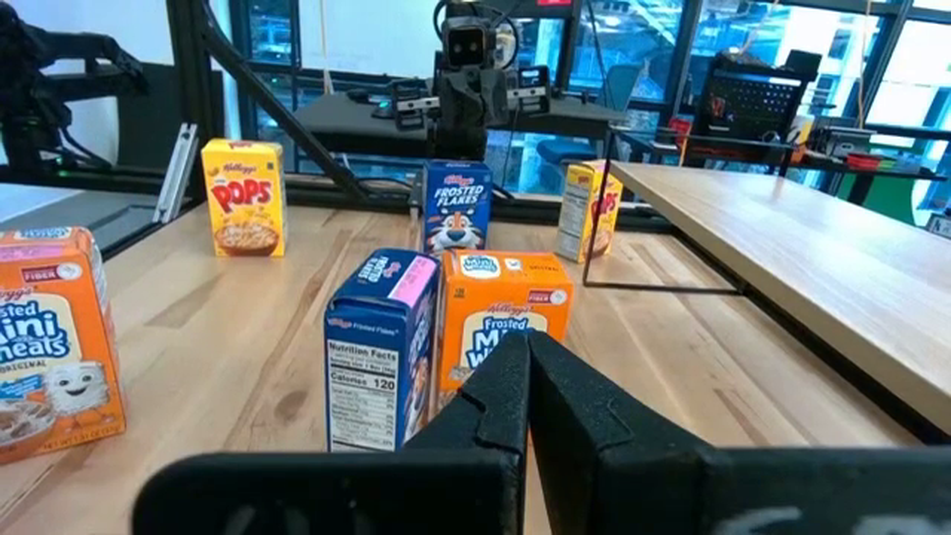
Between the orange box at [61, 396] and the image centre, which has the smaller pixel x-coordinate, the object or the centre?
The object.
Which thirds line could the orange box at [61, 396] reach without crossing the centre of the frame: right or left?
Left.
